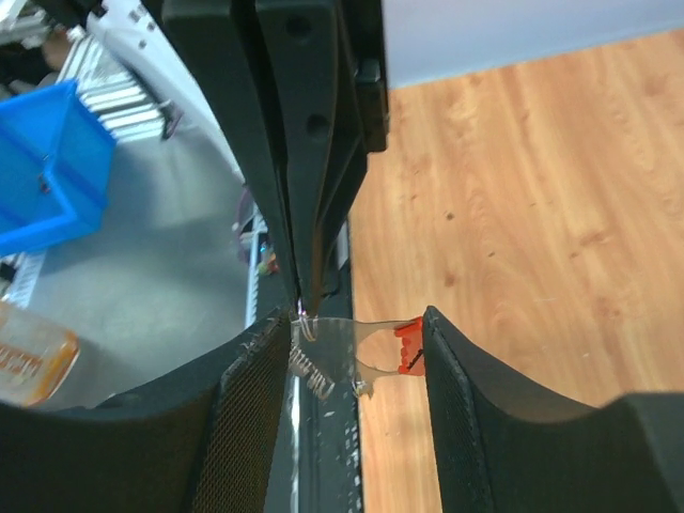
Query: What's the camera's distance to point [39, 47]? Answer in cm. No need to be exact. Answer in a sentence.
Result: The depth is 115 cm.
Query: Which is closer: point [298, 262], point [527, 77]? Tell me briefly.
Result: Point [298, 262].
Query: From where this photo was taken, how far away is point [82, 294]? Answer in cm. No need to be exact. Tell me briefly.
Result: Approximately 66 cm.
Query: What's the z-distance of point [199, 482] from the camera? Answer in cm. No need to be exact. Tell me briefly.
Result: Somewhere near 7 cm.
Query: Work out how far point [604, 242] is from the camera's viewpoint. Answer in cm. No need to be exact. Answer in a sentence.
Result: It's 50 cm away.
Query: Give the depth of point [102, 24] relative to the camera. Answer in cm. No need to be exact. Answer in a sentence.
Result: The depth is 40 cm.
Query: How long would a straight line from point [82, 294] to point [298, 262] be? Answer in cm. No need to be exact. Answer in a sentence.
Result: The distance is about 59 cm.
